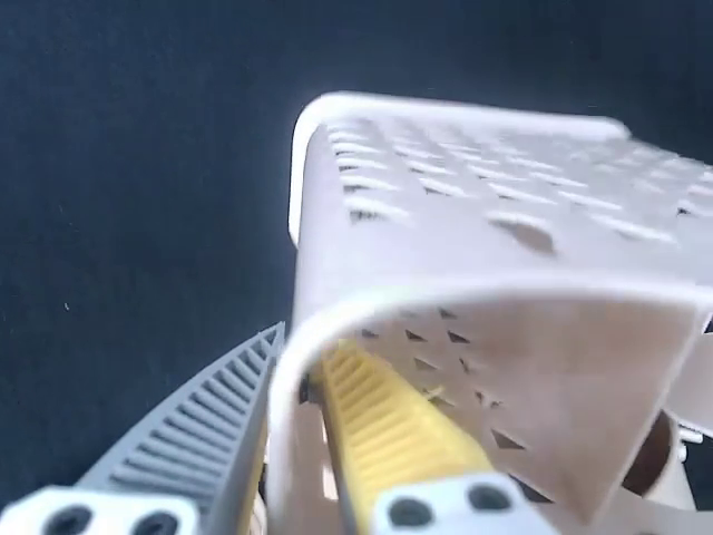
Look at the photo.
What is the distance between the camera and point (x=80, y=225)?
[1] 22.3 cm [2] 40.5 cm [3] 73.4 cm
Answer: 1
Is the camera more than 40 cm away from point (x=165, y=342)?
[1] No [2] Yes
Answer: 1
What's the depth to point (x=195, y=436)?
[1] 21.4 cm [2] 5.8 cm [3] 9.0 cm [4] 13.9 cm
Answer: 3
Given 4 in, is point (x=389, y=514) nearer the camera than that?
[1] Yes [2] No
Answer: 1
